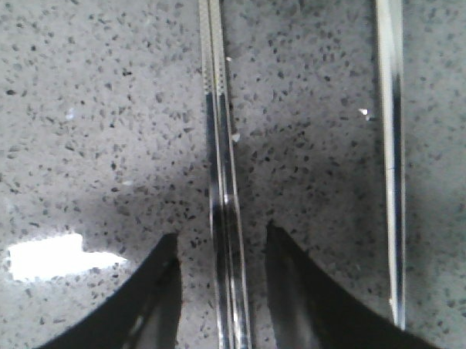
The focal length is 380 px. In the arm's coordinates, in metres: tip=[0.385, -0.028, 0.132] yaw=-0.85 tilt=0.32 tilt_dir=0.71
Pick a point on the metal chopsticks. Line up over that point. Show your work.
Metal chopsticks: at (217, 133)
Spot straight below the gripper: (225, 242)
Gap right in the image ≈ -0.002 m
Gap up in the image ≈ 0.039 m
Image right, in the arm's axes = (cos(yaw), sin(yaw)) = (cos(-0.85), sin(-0.85)) = (0.660, -0.751)
Image up, in the arm's axes = (-sin(yaw), cos(yaw)) = (0.751, 0.660)
Move = gap right × image right + gap up × image up = -0.002 × (0.660, -0.751) + 0.039 × (0.751, 0.660) = (0.028, 0.027) m
New position = tip + move = (0.385, -0.028) + (0.028, 0.027) = (0.413, -0.001) m
Distance to move = √(0.028² + 0.027²) = 0.039 m
Lined up already (within 0.02 m)? 0.039 ≥ 0.02, so no
